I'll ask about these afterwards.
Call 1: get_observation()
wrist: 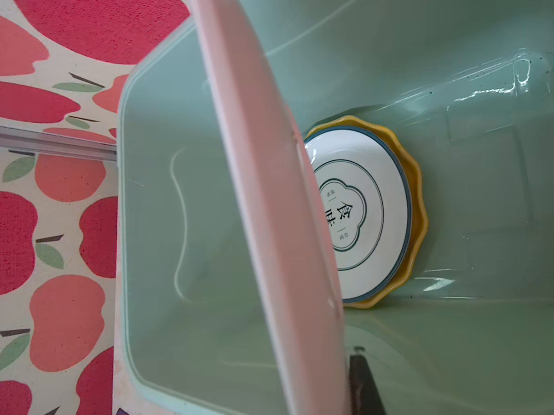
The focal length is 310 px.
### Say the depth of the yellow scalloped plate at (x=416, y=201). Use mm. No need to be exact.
269 millimetres

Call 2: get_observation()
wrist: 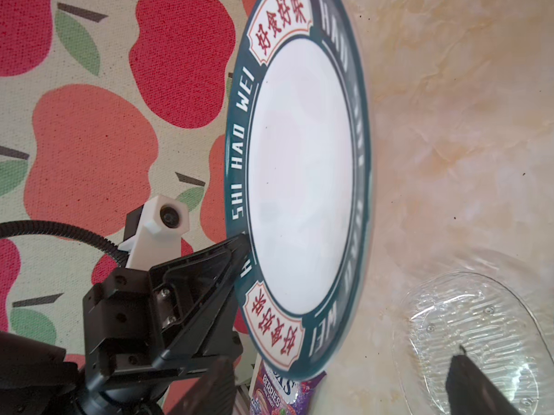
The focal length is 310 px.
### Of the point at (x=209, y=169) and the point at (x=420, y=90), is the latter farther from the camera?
No

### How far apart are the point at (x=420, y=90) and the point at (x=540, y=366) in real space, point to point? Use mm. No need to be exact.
272 millimetres

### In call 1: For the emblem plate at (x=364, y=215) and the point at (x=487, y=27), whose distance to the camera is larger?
The emblem plate at (x=364, y=215)

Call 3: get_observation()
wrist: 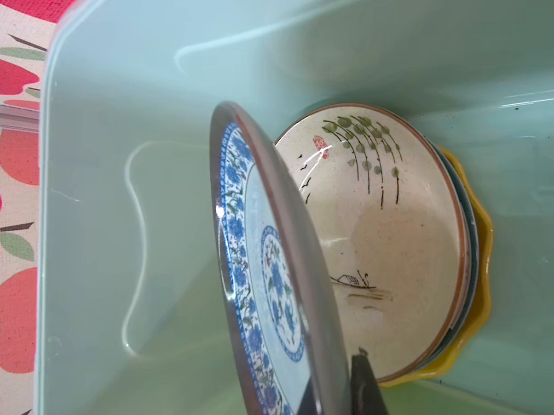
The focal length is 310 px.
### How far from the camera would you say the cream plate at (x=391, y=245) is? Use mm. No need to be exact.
205 millimetres

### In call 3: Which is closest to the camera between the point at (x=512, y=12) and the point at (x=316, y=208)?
The point at (x=512, y=12)

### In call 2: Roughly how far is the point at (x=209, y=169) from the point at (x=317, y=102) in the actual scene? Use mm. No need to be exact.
409 millimetres

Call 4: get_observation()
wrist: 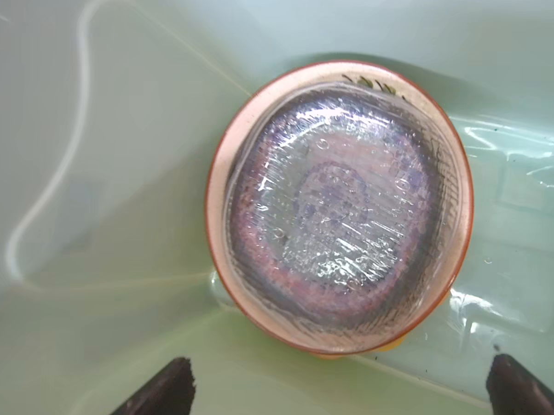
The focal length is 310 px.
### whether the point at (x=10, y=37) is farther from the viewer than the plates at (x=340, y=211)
No

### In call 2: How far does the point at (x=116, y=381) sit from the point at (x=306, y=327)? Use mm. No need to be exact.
133 millimetres

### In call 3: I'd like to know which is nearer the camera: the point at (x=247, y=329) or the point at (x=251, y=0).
The point at (x=251, y=0)

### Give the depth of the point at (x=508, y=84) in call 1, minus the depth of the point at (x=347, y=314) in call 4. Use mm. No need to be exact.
36 millimetres

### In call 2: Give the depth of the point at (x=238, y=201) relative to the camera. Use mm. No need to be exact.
237 millimetres

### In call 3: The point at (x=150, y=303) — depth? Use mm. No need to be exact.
245 millimetres

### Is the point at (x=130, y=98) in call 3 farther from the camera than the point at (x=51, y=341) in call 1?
No

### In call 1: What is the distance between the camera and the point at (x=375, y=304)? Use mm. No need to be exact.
311 millimetres

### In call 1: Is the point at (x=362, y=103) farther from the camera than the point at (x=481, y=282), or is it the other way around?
The point at (x=362, y=103)

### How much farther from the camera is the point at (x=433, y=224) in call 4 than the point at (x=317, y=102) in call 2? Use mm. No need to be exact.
44 millimetres

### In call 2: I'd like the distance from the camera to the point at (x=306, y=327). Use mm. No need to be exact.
141 millimetres

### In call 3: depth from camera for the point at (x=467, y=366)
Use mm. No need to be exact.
205 millimetres

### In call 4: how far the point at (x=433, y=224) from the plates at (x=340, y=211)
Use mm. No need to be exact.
65 millimetres

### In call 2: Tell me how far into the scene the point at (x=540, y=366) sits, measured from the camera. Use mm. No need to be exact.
204 millimetres

